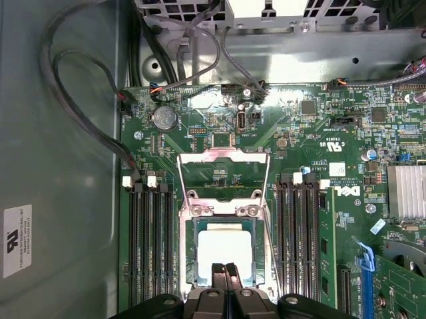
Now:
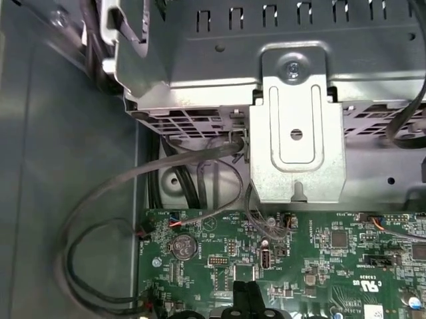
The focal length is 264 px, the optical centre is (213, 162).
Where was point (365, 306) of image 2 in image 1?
[330, 163]
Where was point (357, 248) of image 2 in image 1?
[324, 115]
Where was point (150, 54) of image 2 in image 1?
out of view
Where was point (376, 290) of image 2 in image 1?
[340, 149]
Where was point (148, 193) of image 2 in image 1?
[129, 77]
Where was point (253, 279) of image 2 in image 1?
[230, 145]
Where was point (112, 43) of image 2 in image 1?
out of view
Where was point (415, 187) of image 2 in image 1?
[376, 66]
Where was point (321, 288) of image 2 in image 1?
[291, 151]
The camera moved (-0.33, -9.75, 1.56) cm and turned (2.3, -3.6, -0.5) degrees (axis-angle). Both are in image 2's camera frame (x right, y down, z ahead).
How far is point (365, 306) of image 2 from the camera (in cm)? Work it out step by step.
Match in image 1: (330, 163)
Lens distortion: small
With the camera's turn undone = (330, 163) rotated by (-2.3, 3.6, 0.5) degrees = (351, 175)
Parallax in y = 175 - 306 = -131 px
Pixels from centre = 175 - 162 = 13 px
Depth = (focal length · move down - pixels from centre · move ahead) / parallax = (264 · (-9.75) - 13 · 1.56) / (-131) = (-2574 - 20.28) / (-131) = -2594.28 / (-131) = 19.8 cm
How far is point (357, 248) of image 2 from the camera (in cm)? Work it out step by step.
Match in image 1: (324, 115)
Lens distortion: small
With the camera's turn undone = (324, 115) rotated by (-2.3, 3.6, 0.5) degrees = (344, 126)
Parallax in y = 126 - 248 = -122 px
Pixels from centre = 126 - 162 = -36 px
Depth = (focal length · move down - pixels from centre · move ahead) / parallax = (264 · (-9.75) - (-36) · 1.56) / (-122) = (-2574 - (-56.16)) / (-122) = -2517.84 / (-122) = 20.6 cm
